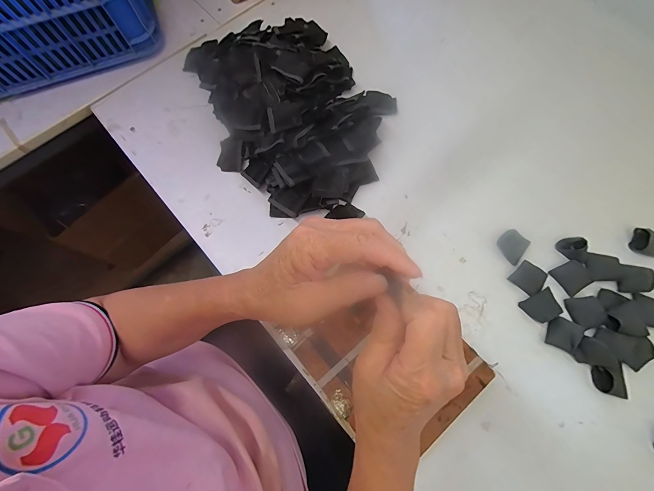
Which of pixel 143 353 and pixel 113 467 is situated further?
pixel 143 353

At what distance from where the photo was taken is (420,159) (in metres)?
0.498

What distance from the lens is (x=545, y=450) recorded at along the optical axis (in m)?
0.359

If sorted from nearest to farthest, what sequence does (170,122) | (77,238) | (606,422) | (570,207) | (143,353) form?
(143,353)
(606,422)
(570,207)
(170,122)
(77,238)

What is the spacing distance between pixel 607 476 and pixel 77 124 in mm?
973

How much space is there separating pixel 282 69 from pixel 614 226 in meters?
0.549

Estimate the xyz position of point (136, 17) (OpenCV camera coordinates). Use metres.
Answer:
(-0.345, -0.413, 0.543)

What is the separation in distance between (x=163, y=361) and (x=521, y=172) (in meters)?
0.596

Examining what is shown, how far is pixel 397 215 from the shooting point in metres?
0.463

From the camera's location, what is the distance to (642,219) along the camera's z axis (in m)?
0.437

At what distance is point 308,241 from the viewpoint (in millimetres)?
179

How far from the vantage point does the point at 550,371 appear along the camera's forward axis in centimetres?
38.3

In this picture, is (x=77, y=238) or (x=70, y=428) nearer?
(x=70, y=428)

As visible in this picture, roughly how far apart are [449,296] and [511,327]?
0.087m

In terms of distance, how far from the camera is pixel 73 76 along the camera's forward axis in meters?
0.579

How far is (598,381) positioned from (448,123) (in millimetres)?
429

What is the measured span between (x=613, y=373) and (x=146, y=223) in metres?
1.122

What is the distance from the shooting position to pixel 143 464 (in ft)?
0.699

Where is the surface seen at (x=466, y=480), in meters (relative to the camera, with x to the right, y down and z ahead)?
(0.164, 0.277, 0.353)

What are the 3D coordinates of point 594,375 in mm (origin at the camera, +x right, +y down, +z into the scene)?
(336, 163, 376)

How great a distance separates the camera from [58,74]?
1.860 feet

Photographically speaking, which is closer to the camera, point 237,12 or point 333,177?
point 333,177

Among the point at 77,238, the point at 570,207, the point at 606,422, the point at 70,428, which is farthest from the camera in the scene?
the point at 77,238
